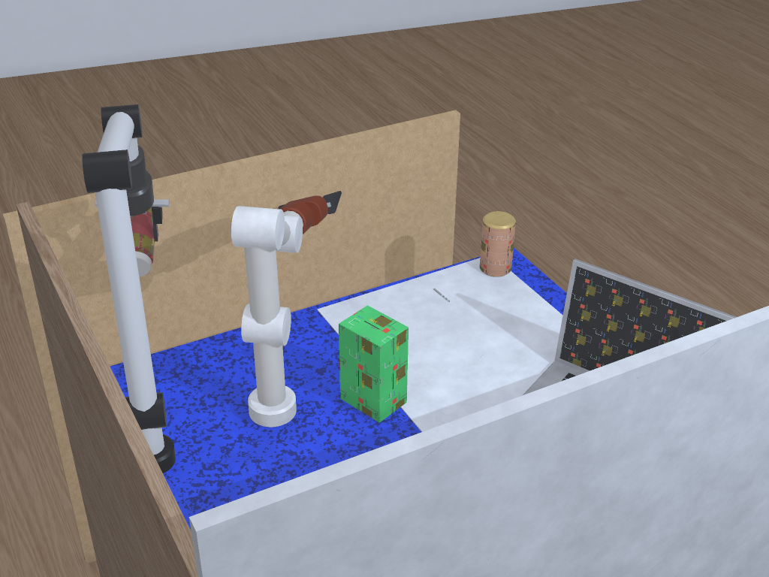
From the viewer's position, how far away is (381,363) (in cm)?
169.4

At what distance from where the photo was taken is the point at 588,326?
1819 mm

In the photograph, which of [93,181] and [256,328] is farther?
[256,328]

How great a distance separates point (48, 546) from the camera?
2.509 meters

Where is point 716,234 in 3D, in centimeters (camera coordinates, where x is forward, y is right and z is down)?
(370.4, 118.6, -19.4)

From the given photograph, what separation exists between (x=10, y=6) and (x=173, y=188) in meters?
3.043

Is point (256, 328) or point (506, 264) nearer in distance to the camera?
point (256, 328)

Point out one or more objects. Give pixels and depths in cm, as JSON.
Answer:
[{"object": "can", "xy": [497, 243], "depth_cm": 207.9}]

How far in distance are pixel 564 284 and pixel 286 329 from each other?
1918 millimetres

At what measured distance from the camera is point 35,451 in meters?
2.777

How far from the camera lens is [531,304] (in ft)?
6.730

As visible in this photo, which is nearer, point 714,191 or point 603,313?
point 603,313

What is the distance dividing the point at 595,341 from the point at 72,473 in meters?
1.209

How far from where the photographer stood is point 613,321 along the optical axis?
1784 millimetres

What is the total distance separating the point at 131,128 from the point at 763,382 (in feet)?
3.290

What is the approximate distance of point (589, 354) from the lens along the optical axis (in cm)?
183.9

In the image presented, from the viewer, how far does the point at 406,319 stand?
2008mm

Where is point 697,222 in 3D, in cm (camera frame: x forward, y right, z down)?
(377.1, 113.6, -24.1)
